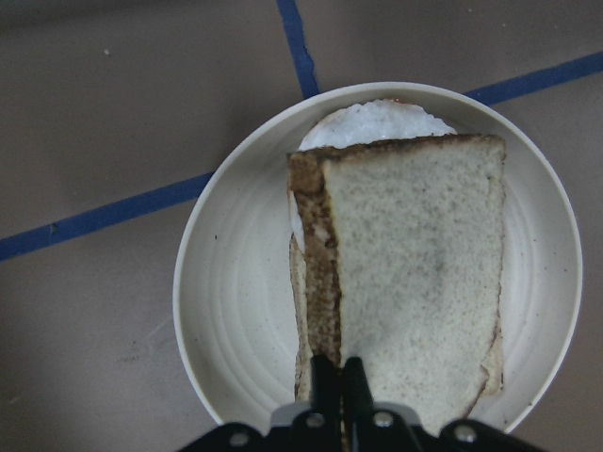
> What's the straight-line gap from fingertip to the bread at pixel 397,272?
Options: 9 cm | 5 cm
5 cm
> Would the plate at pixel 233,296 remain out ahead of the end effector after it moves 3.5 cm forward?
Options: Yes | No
Yes
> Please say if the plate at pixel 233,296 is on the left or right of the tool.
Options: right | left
left
